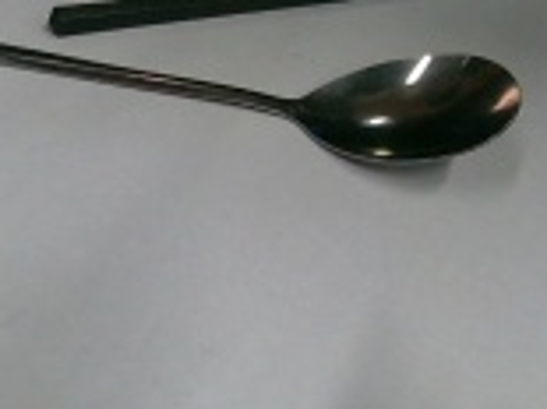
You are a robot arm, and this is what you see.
estimated depth of the spot at column 79, row 393 = 13.6 centimeters
real distance the spot at column 509, row 245 to the spot at column 301, row 273 = 5.3 centimeters
depth at the spot at column 107, row 361 = 14.2 centimeters
the spot at column 467, row 407 or the spot at column 220, row 167 nearer camera = the spot at column 467, row 407
the spot at column 220, row 167 distance from the spot at column 467, row 407 = 7.6 centimeters
